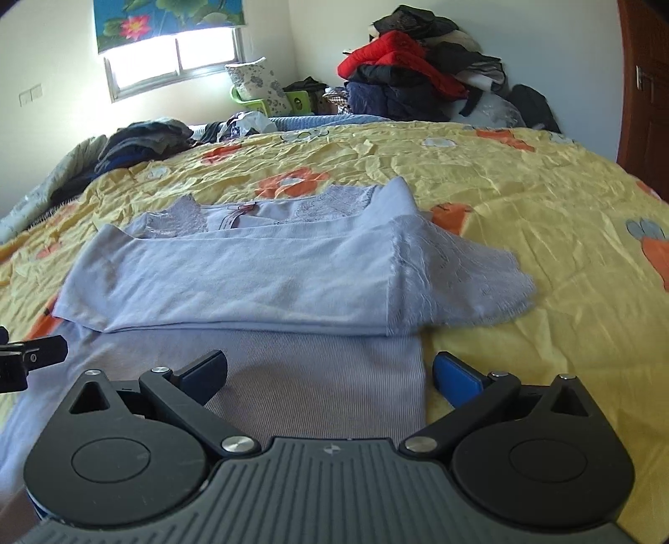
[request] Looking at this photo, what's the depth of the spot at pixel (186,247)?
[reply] It's roughly 25.7 cm from the lens.
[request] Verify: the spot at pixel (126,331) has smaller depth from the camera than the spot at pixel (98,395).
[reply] No.
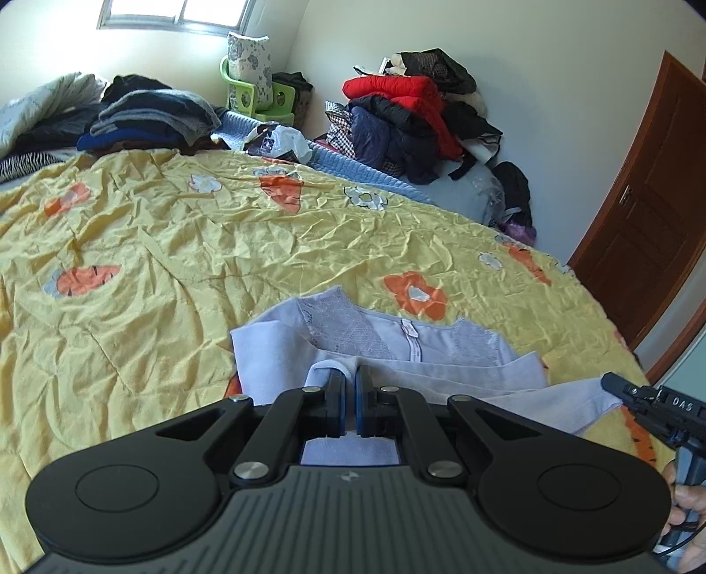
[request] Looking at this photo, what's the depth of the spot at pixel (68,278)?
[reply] It's roughly 26.0 cm from the lens.
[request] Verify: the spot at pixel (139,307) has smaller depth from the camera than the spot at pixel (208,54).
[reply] Yes.
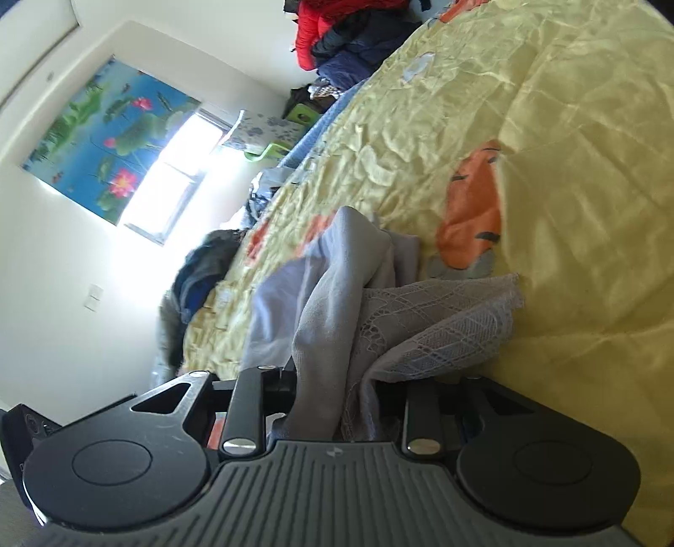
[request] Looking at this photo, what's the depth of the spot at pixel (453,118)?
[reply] It's roughly 19.7 cm from the lens.
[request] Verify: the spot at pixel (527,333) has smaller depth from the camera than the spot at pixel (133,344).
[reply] Yes.
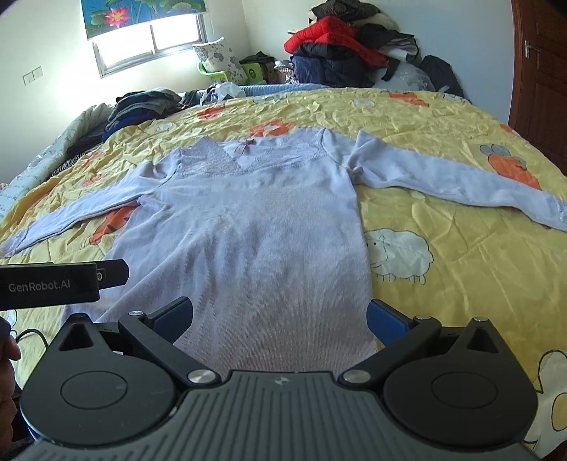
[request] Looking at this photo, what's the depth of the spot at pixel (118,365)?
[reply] It's roughly 5.2 cm from the lens.
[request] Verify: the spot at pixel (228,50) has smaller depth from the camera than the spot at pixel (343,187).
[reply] No.
